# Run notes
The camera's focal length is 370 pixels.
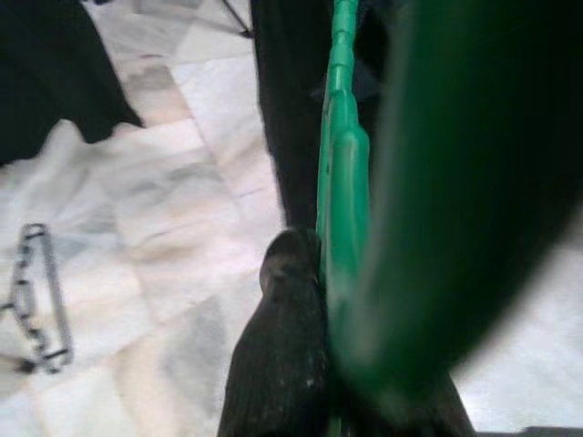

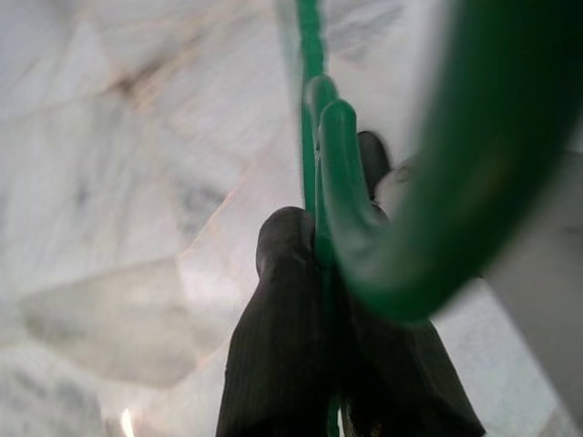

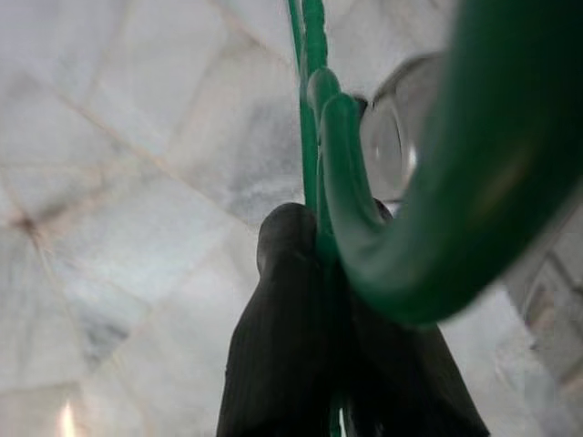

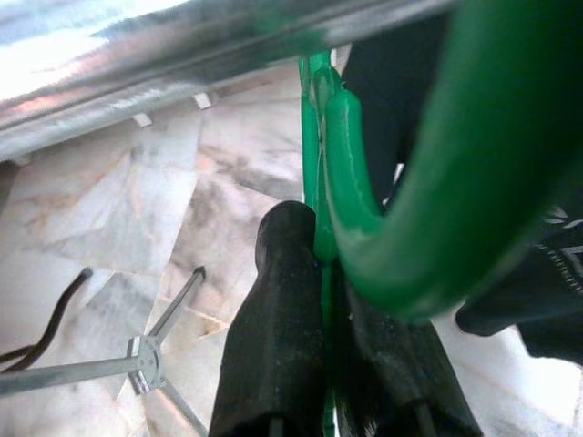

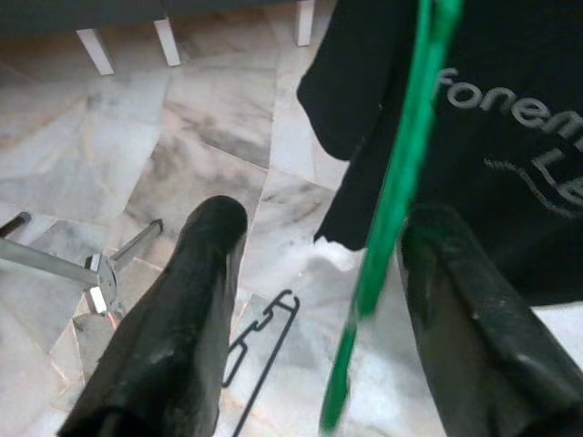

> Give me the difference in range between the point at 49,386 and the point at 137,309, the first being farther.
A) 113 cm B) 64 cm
B)
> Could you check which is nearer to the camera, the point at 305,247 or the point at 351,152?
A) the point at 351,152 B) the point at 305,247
A)
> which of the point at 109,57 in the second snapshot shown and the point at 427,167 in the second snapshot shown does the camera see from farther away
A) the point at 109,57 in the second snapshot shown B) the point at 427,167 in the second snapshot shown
A)
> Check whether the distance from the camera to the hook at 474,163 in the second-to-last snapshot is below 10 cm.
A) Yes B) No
A)
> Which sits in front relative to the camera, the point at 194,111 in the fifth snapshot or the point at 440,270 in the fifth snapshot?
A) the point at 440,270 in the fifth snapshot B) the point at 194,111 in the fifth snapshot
A)
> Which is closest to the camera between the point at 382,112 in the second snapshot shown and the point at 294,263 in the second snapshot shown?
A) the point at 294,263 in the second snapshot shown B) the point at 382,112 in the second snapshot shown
A)
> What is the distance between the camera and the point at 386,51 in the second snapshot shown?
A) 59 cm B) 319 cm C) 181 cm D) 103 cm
A)
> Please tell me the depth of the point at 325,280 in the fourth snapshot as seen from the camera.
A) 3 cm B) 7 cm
B)
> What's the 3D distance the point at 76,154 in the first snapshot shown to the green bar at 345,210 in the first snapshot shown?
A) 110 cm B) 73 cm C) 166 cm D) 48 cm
A)
